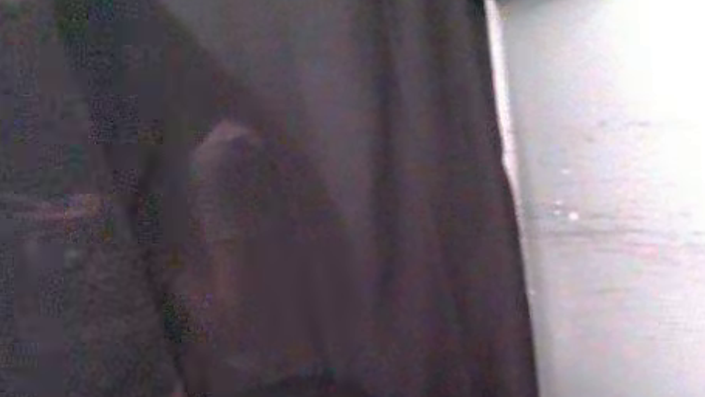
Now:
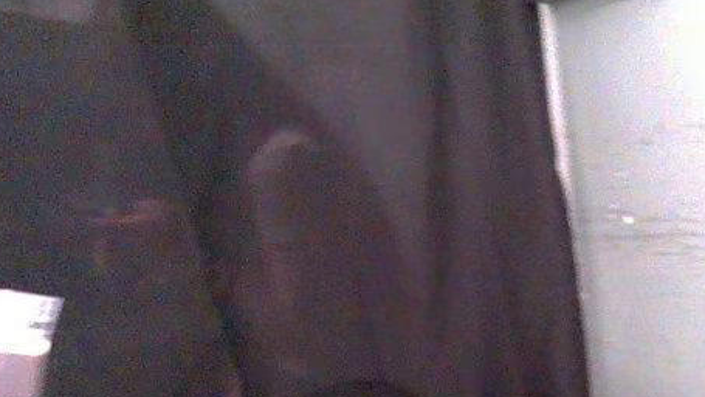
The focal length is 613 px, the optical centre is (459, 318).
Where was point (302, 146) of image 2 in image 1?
[245, 140]
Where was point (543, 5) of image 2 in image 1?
[488, 0]
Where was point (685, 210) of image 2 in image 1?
[628, 207]
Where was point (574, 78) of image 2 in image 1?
[521, 74]
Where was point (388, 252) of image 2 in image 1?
[334, 247]
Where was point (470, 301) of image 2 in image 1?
[418, 298]
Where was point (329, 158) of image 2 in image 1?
[272, 152]
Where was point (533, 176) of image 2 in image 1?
[481, 172]
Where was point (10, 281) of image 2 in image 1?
out of view
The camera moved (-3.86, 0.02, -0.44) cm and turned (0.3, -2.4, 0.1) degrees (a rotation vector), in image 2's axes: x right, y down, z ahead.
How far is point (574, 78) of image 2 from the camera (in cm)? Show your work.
Match in image 1: (521, 74)
Lens distortion: small
With the camera's turn undone = (521, 74) rotated by (-0.3, 2.4, -0.1) degrees = (546, 76)
Parallax in x = 546 - 574 = -28 px
Pixels from centre = 546 - 459 = 87 px
Depth = (focal length * move right - pixels from centre * move ahead) / parallax = (613 * (-3.86) - 87 * (-0.44)) / (-28) = (-2366.18 - (-38.28)) / (-28) = -2327.9 / (-28) = 83.1 cm
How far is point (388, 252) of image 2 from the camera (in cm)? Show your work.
Match in image 1: (334, 247)
Lens distortion: small
With the camera's turn undone = (334, 247) rotated by (-0.3, 2.4, -0.1) degrees = (360, 251)
Parallax in x = 360 - 388 = -28 px
Pixels from centre = 360 - 459 = -99 px
Depth = (focal length * move right - pixels from centre * move ahead) / parallax = (613 * (-3.86) - (-99) * (-0.44)) / (-28) = (-2366.18 - 43.56) / (-28) = -2409.74 / (-28) = 86.1 cm
